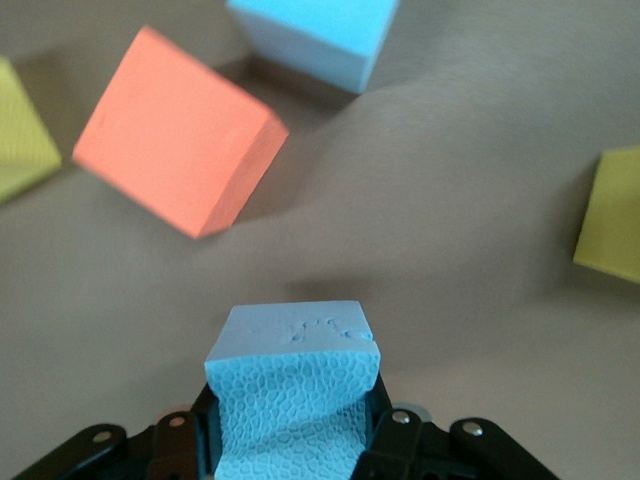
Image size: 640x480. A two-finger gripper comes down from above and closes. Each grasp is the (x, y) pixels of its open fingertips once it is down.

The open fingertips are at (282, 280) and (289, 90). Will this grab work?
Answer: No

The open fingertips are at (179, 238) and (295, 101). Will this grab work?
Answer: Yes

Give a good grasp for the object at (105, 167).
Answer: [[136, 205], [264, 84]]

